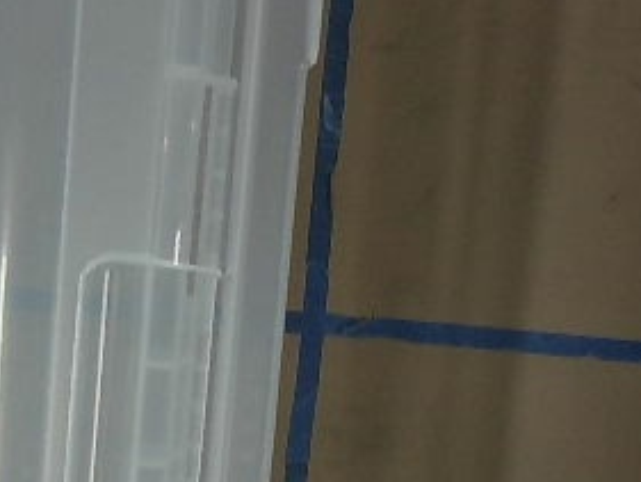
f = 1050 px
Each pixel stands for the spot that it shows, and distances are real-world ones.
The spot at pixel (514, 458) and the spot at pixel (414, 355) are 5.8 centimetres apart.
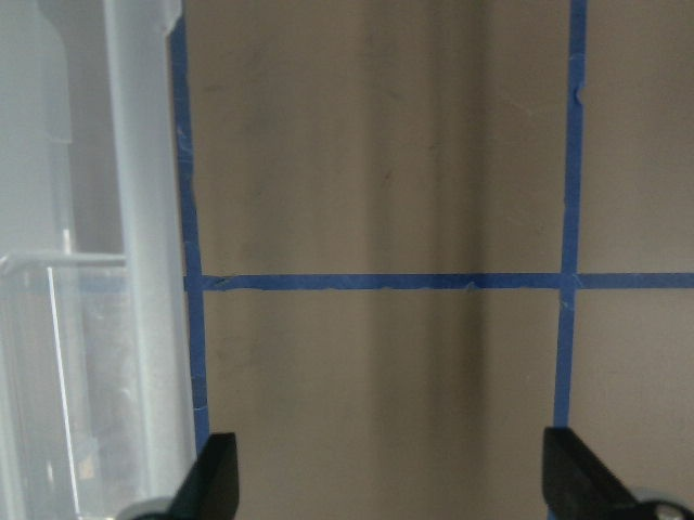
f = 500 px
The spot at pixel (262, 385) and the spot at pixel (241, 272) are 7.6 centimetres apart.
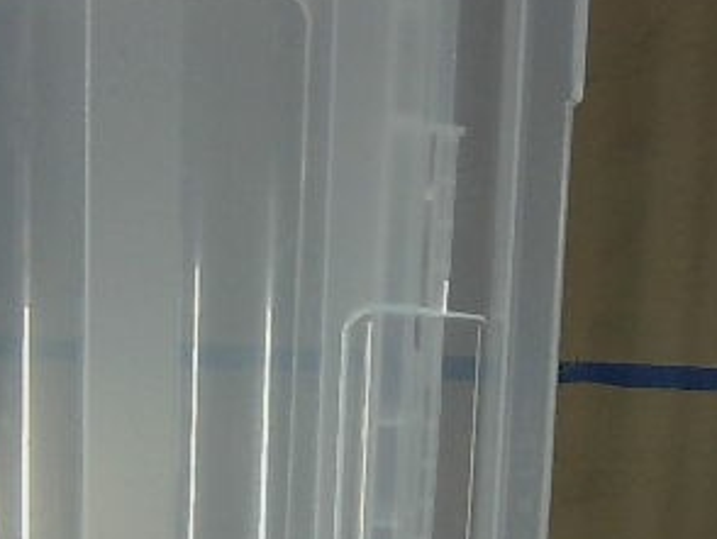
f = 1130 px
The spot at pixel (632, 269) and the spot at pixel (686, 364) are 4.6 centimetres apart.
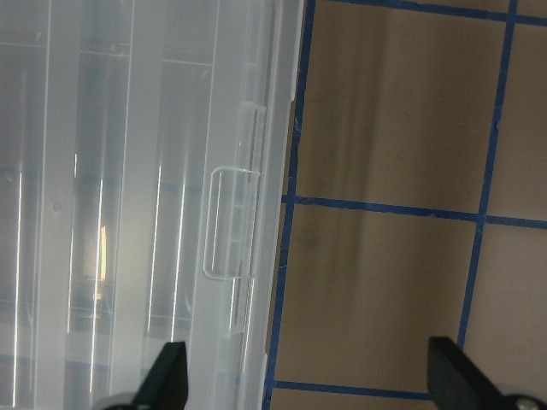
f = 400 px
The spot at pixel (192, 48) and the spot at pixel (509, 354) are 53.2 centimetres apart.
